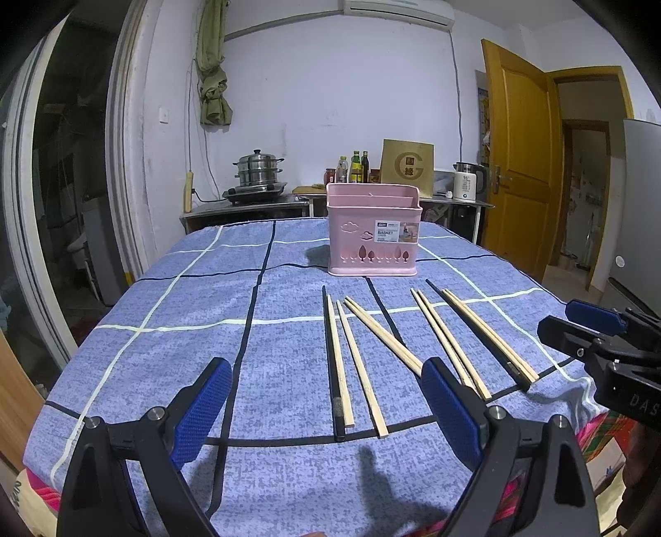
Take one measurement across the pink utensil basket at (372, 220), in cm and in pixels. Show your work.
True size ≈ 13.7 cm
Edges: (329, 229), (418, 229)
Apparent size = 418 − 329 = 89 px
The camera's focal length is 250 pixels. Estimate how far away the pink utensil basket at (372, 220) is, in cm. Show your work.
Distance from the camera = focal length × true size / apparent size = 250 × 13.7 / 89 = 38.5 cm
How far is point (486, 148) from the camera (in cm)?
144.8
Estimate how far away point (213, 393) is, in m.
0.09
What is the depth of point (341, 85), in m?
1.32
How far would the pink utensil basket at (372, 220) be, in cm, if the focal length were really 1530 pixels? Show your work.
Distance from the camera = focal length × true size / apparent size = 1530 × 13.7 / 89 = 235.5 cm
